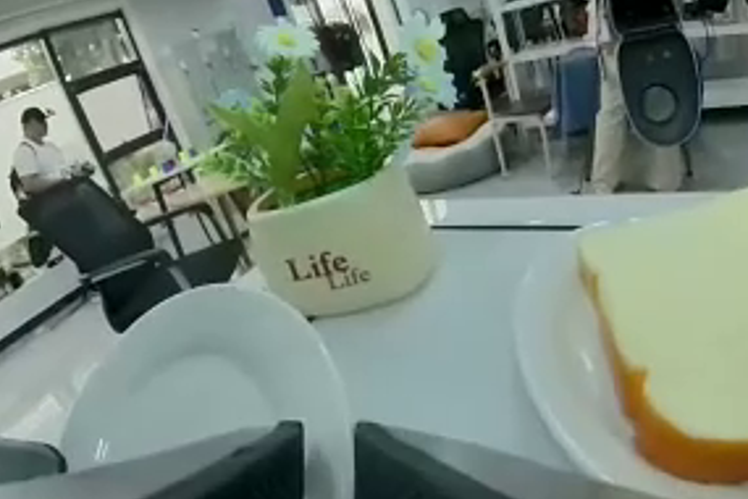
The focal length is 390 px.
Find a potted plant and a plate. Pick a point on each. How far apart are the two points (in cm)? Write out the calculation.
Potted plant: at (339, 235), depth ≈ 23.2 cm
Plate: at (557, 329), depth ≈ 15.9 cm
Difference across the image ≈ 10.4 cm
Depth difference = 23.2 - 15.9 = 7.3 cm
Total distance = √(difference across the image² + depth difference²) = √(10.4² + 7.3²) = 12.7 cm
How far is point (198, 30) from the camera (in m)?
4.043
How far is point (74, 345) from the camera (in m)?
2.874
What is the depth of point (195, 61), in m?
3.839
